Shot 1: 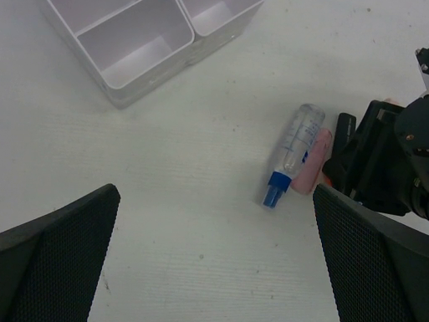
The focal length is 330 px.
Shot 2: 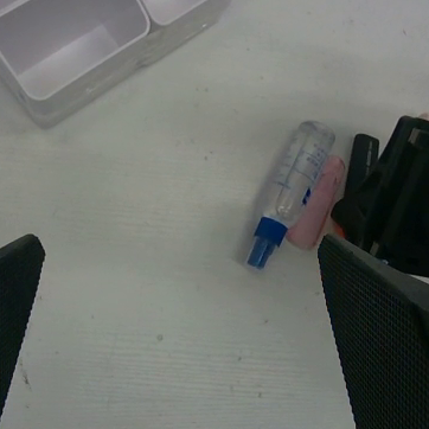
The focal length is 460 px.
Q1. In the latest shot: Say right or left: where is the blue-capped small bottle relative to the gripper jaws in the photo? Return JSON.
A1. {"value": "right"}

